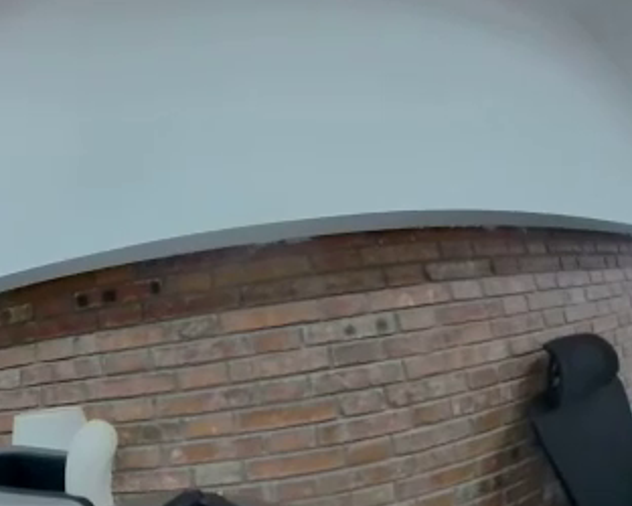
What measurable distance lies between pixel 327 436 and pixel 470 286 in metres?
0.550

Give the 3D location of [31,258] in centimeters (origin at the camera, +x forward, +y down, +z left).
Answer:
(47.1, -3.2, 57.6)

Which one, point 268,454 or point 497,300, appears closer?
point 268,454

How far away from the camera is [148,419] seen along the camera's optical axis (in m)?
0.527

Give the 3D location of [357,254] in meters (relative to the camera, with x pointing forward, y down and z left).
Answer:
(0.794, 0.001, -0.102)

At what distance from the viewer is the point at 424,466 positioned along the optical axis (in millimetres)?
641

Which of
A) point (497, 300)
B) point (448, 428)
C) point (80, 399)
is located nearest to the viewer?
point (80, 399)

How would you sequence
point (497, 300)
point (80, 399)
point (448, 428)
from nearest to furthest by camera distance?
point (80, 399), point (448, 428), point (497, 300)

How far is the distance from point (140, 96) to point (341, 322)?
73.4cm

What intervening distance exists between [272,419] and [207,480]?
0.204 metres

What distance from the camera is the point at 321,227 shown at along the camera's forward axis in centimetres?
70.1

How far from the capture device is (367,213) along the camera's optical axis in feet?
2.250

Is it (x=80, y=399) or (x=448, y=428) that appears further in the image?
(x=448, y=428)

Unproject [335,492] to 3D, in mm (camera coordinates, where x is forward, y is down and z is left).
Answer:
(568, 524, -79)

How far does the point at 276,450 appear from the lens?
0.574 metres

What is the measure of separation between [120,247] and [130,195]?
120 millimetres

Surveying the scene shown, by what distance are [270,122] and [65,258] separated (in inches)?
21.25

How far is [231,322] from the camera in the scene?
0.657m

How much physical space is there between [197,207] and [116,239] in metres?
0.176

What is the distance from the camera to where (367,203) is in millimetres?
694

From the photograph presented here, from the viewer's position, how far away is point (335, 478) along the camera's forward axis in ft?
1.905

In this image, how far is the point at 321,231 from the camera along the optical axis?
0.726 meters

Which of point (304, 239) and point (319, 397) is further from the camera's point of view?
point (304, 239)
